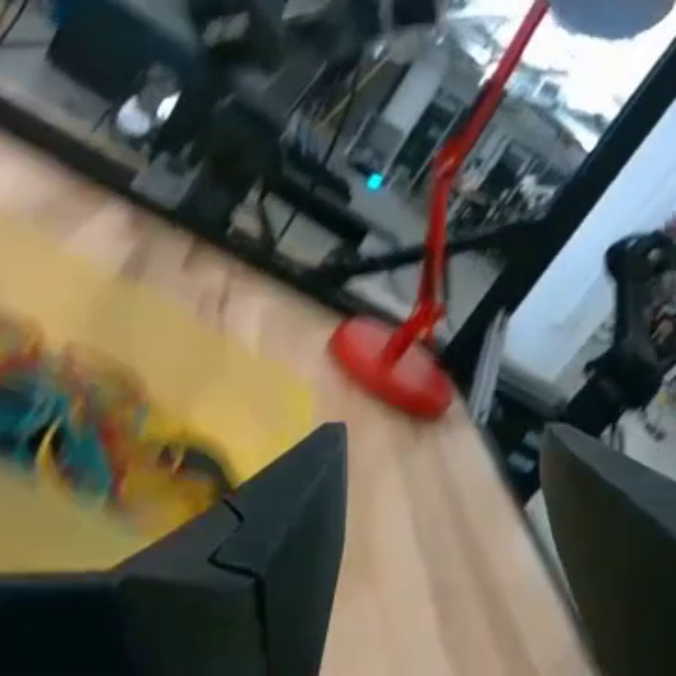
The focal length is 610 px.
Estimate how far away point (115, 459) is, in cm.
32.0
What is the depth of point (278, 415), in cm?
46.7
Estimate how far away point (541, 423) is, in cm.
85.6
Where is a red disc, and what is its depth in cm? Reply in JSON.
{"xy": [410, 384], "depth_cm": 61.3}
